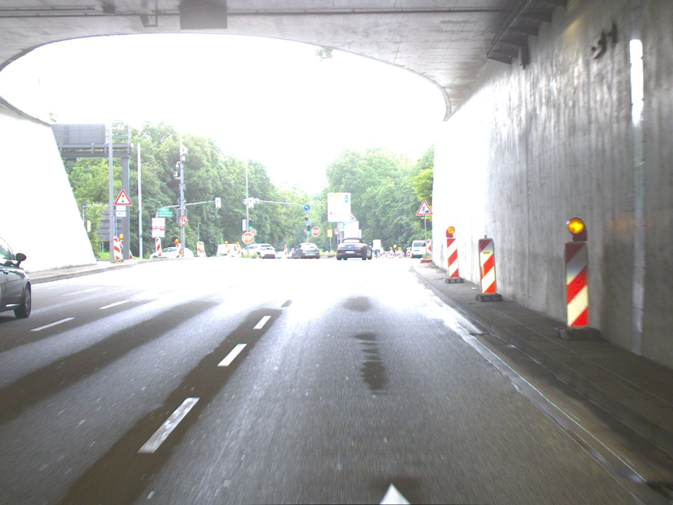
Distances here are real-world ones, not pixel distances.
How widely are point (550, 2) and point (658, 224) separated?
6649mm

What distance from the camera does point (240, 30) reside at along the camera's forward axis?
26.6m

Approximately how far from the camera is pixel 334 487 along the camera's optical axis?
27.6 ft

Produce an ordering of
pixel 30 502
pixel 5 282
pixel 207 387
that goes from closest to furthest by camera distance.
pixel 30 502, pixel 207 387, pixel 5 282

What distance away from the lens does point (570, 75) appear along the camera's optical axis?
67.5 feet

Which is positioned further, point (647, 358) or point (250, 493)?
point (647, 358)

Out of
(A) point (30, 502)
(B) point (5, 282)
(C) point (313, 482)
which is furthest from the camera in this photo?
(B) point (5, 282)

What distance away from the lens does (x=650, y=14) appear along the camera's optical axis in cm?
1474

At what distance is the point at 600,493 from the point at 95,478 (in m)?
3.02

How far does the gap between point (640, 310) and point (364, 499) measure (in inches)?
323

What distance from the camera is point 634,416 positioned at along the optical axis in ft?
36.5

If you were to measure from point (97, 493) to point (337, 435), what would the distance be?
2.56 m

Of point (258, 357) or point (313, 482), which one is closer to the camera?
point (313, 482)

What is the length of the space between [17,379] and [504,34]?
15853mm

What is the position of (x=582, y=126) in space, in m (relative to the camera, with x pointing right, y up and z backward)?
(3.32, 1.69, -19.41)

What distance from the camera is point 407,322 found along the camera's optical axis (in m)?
22.5

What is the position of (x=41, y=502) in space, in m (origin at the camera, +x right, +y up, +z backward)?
(-1.63, -1.37, -8.01)

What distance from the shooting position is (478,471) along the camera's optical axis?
8855 millimetres

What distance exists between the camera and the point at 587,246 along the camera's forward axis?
17.5 meters

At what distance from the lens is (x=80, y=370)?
15.1m

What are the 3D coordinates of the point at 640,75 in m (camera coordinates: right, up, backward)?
(3.28, 1.89, -15.47)

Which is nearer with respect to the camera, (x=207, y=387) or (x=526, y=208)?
(x=207, y=387)

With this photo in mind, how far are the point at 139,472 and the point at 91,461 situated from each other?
0.59m
